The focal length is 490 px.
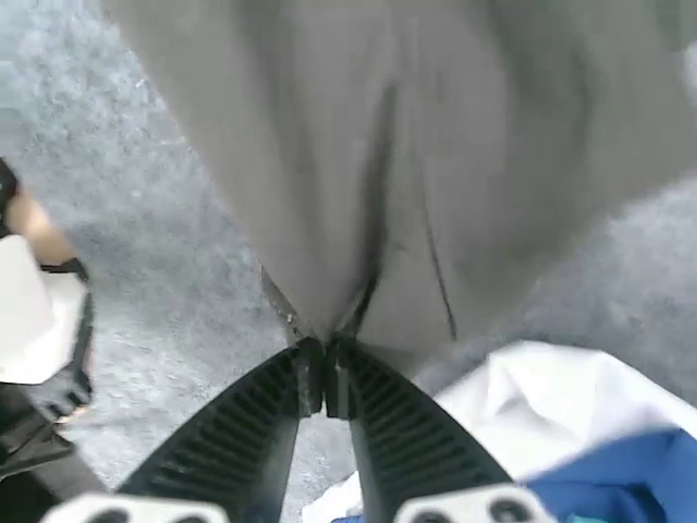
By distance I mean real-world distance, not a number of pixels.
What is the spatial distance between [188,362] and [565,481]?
0.165 metres

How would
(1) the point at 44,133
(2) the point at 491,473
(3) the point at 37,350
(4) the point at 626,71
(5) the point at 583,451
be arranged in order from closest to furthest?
(2) the point at 491,473
(4) the point at 626,71
(5) the point at 583,451
(1) the point at 44,133
(3) the point at 37,350

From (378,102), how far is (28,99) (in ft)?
0.451

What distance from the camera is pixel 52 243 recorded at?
0.703 ft

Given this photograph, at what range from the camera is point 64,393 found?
25.6 centimetres

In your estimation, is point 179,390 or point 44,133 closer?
point 44,133

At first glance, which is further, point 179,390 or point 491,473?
point 179,390

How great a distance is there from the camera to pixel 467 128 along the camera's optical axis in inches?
5.90

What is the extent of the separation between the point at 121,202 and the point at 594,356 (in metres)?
0.191

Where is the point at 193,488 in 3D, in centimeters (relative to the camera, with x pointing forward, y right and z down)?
(8.1, -2.7, 3.7)

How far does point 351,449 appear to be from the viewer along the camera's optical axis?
0.780 feet

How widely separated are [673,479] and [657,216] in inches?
3.22

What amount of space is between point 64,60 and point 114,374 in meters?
0.145

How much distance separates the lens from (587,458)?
0.164m

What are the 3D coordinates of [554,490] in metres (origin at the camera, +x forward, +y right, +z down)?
(0.165, 0.066, 0.076)

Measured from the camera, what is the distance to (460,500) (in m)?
0.075

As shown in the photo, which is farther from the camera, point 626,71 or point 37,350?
point 37,350

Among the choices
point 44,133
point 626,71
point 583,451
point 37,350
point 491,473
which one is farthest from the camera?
point 37,350

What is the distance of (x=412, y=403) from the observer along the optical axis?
0.103m

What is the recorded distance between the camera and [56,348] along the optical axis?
0.234m

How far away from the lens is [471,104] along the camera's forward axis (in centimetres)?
14.8

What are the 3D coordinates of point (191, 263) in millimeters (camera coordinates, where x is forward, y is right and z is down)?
(206, -70, 0)

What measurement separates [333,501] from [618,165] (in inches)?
7.13
